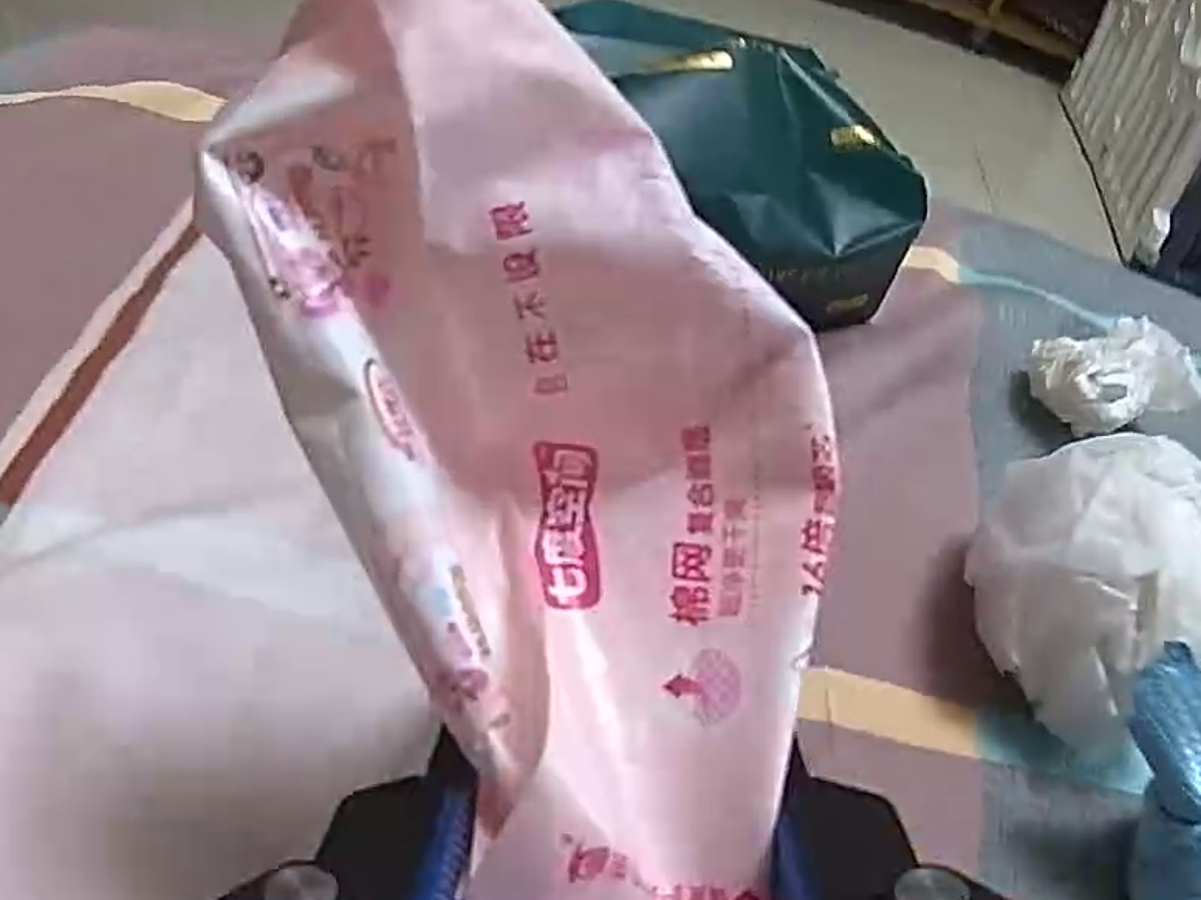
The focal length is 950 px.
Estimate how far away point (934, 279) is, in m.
0.336
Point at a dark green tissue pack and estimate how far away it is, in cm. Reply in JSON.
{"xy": [776, 166], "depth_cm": 25.7}
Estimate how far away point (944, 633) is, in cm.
23.1
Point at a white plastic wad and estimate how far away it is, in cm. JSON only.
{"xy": [1101, 568], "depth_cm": 18.5}
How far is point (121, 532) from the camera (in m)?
0.203
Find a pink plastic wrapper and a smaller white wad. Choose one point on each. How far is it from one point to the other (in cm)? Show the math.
Pink plastic wrapper: at (559, 444), depth ≈ 10.3 cm
Smaller white wad: at (1108, 375), depth ≈ 27.7 cm
Gap in the image plane ≈ 16.9 cm
Depth gap = 27.7 − 10.3 = 17.4 cm
Straight-line distance = √(gap in the image plane² + depth gap²) = √(16.9² + 17.4²) = 24.3 cm
